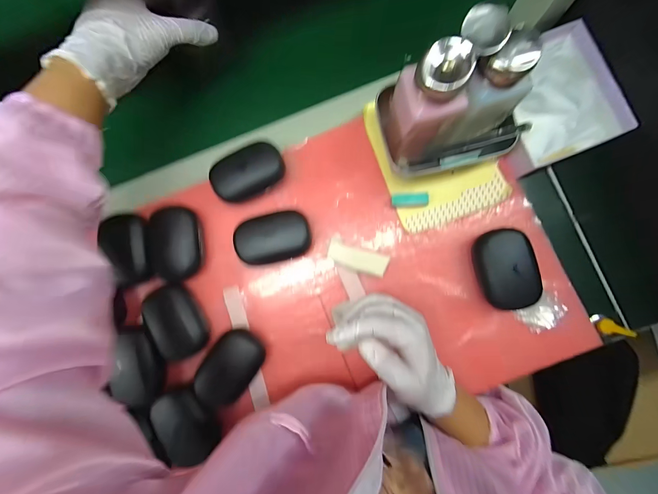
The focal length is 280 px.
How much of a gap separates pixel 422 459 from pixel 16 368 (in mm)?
276

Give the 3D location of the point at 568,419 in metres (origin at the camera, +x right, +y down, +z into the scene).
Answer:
(0.392, 0.281, 0.461)

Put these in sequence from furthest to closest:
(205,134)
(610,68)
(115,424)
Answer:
(205,134)
(610,68)
(115,424)

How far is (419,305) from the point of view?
31.9 centimetres

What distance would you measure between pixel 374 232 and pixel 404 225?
35mm

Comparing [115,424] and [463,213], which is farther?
[463,213]

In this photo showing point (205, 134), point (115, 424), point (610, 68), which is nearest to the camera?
point (115, 424)

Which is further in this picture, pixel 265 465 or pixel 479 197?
pixel 479 197

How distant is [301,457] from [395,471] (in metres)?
0.078

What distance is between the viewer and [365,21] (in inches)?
17.50

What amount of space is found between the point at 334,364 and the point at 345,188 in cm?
20.7

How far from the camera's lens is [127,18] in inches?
10.09

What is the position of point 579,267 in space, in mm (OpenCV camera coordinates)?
(296, 25, 333)

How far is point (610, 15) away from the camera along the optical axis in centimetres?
27.4

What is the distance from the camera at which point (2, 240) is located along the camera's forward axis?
0.593ft

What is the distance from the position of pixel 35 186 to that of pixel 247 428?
0.748 feet

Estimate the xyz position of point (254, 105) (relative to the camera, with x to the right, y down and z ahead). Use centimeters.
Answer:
(-12.2, -23.3, 46.4)

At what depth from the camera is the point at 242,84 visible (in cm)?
43.9

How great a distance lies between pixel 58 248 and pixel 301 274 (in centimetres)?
20.9

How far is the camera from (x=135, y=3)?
267 millimetres

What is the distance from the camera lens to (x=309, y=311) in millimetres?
332

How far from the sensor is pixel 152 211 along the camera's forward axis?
1.079 ft

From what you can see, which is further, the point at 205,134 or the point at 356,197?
the point at 205,134
